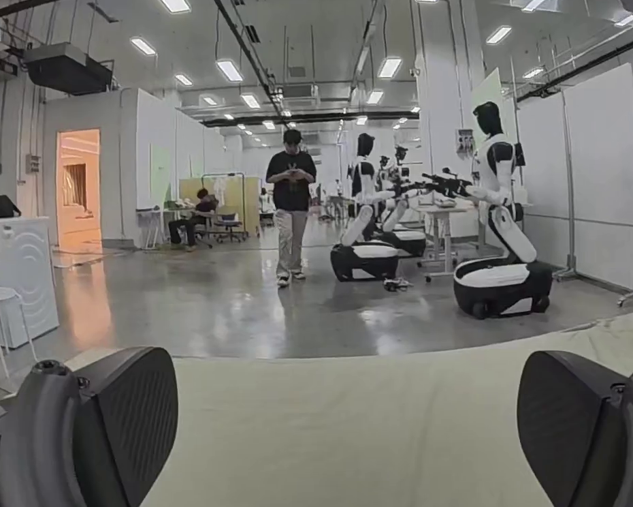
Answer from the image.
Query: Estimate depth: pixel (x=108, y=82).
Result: 6.53m
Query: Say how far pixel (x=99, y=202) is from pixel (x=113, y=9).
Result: 4.27m
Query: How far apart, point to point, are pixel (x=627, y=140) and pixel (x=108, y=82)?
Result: 8.28m
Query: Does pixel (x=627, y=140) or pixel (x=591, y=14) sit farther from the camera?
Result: pixel (x=591, y=14)
